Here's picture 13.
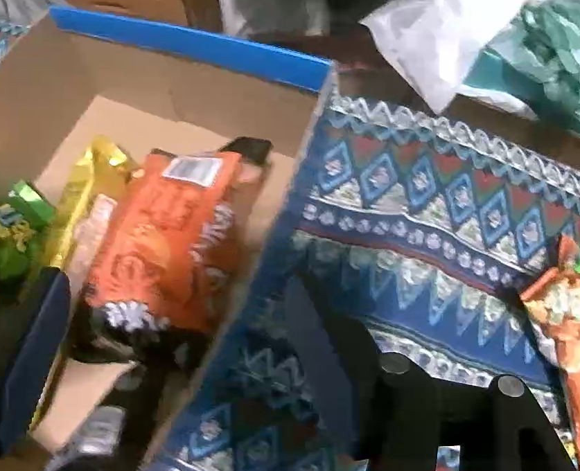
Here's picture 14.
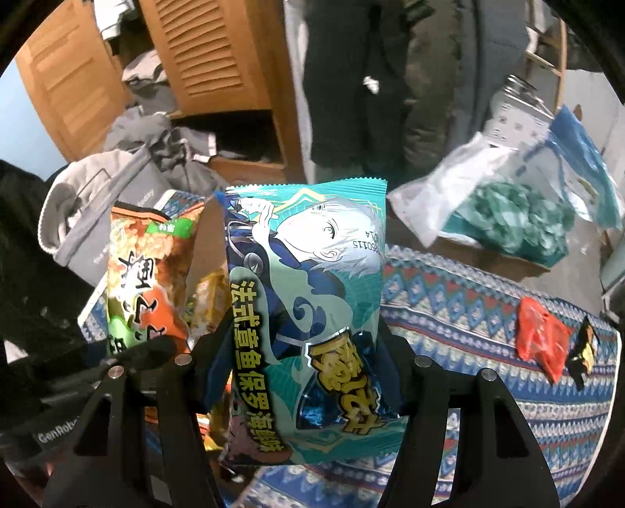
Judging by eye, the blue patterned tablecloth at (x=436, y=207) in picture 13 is 29.1 cm from the camera.
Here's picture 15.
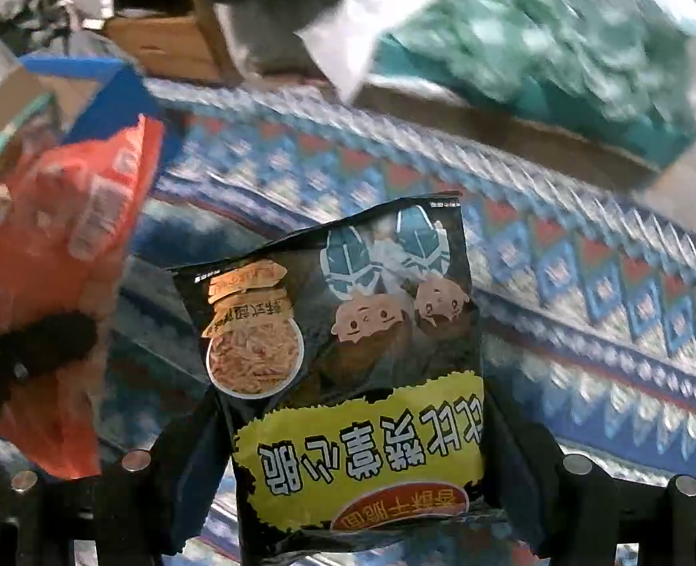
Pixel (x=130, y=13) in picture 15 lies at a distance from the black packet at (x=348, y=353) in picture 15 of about 109.8 cm.
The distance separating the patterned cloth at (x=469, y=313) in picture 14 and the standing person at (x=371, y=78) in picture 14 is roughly 44.8 cm.
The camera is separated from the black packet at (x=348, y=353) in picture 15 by 9.4 cm.
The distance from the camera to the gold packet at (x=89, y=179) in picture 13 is 27.2 cm.
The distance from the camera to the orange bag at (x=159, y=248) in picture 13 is 23.7 cm.
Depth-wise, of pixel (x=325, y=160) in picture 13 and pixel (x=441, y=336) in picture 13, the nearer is pixel (x=441, y=336) in picture 13.
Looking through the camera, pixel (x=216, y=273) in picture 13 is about 26.8 cm away.
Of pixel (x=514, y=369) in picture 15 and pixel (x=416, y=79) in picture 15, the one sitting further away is pixel (x=416, y=79) in picture 15.
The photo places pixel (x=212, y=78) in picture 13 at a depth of 26.7 cm.
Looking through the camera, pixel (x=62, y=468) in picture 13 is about 15.2 cm away.
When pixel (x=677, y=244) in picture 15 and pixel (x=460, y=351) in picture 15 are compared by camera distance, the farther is pixel (x=677, y=244) in picture 15.
